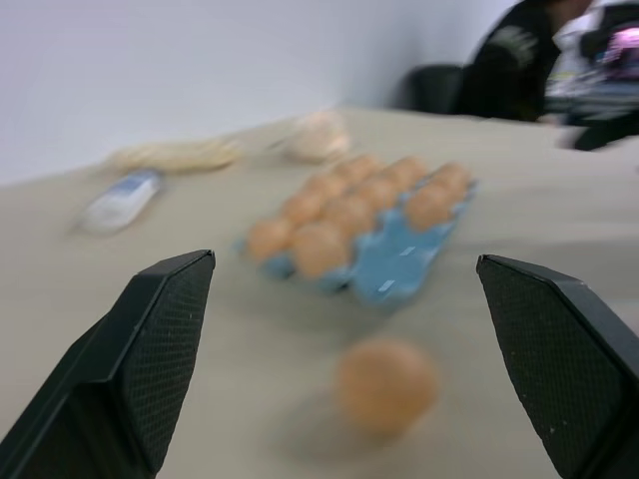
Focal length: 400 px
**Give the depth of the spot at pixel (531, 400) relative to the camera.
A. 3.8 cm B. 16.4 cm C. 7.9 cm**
C

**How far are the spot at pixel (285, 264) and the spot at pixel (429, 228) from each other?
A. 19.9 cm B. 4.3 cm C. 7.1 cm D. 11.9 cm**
D

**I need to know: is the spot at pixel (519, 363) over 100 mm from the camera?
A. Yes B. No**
B

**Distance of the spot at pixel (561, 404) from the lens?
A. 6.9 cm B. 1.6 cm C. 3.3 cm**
A

